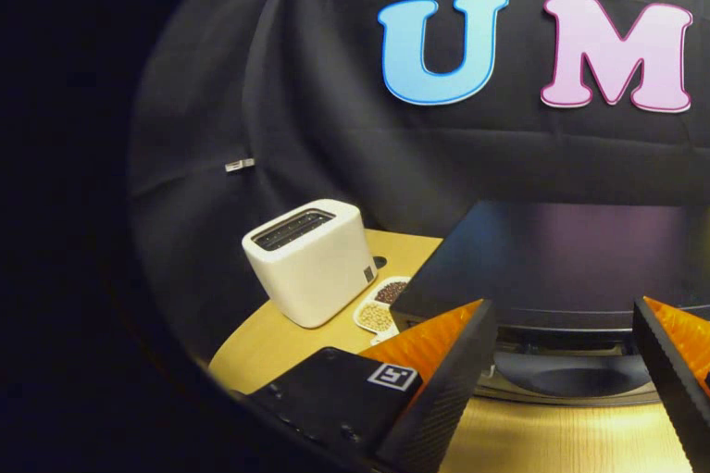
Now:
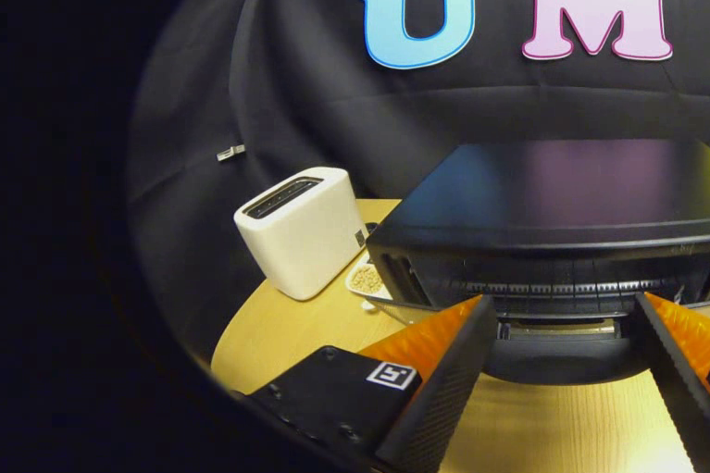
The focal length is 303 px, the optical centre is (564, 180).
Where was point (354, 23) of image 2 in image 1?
[372, 49]
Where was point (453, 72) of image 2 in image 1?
[470, 112]
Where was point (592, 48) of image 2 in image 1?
[611, 97]
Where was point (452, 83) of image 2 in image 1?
[468, 124]
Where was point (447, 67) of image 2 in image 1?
[464, 106]
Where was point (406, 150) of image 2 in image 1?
[418, 186]
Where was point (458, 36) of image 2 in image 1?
[477, 75]
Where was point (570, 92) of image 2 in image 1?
[586, 141]
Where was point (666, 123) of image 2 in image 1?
[678, 174]
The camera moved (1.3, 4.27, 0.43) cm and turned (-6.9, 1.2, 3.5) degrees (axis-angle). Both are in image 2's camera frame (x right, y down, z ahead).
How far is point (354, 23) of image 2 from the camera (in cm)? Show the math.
Same point in image 1: (372, 49)
Lens distortion: too large to triangulate
Depth by eye ≈ 51.5 cm
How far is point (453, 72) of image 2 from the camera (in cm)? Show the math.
Same point in image 1: (470, 112)
Lens distortion: too large to triangulate
Depth by eye ≈ 61.9 cm
